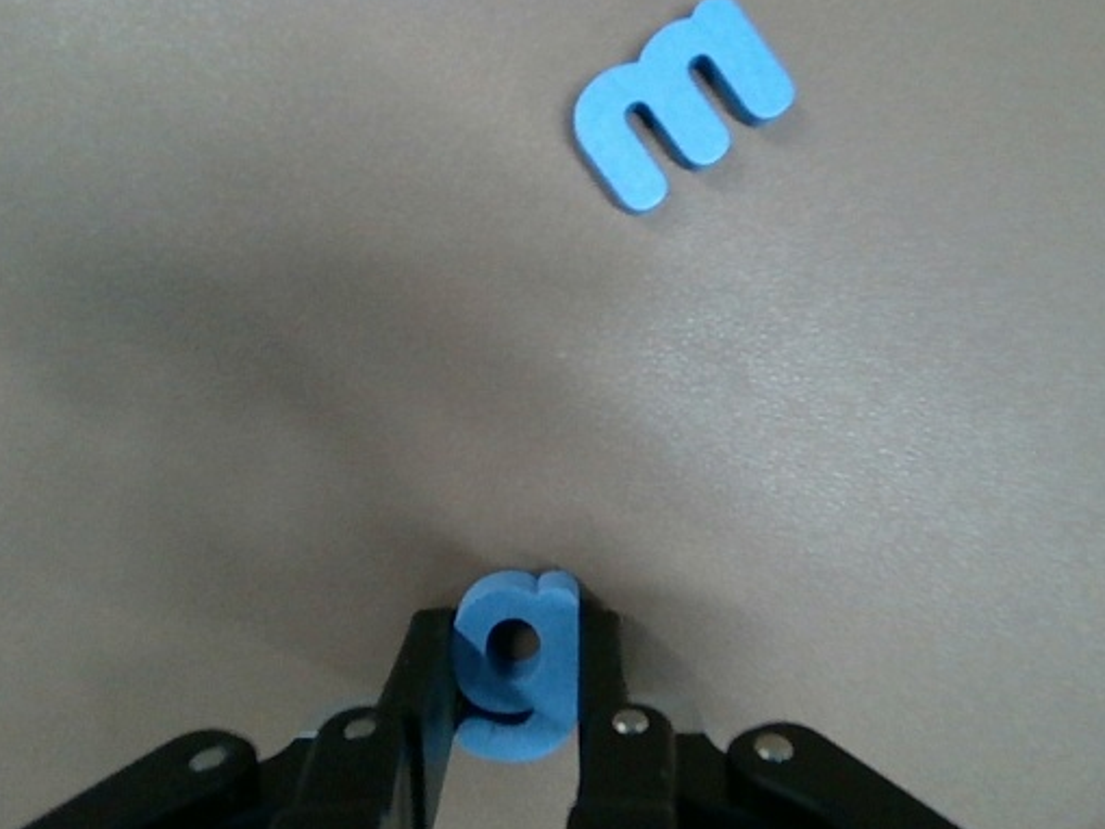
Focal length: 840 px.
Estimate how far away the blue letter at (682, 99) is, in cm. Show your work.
Physical span ~ 3.7 cm
Opposite edges: (593, 165), (763, 41)
Span in pixels = sqrt((763 - 593)**2 + (165 - 41)**2) = 210 px
Distance = focal length * physical span / span in pixels = 840 * 3.7 / 210 = 14.8 cm
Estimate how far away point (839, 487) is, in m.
0.158
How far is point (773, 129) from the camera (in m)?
0.154
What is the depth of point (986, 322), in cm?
15.7
